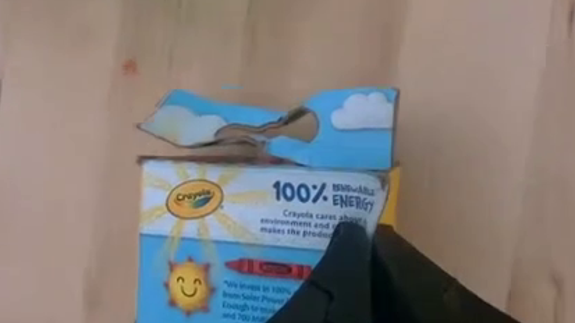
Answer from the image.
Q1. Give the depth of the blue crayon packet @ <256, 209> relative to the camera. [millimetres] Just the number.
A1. 120

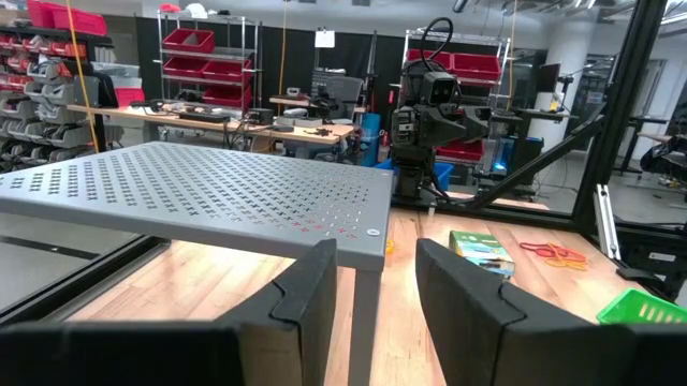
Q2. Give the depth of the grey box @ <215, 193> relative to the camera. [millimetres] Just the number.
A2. 291

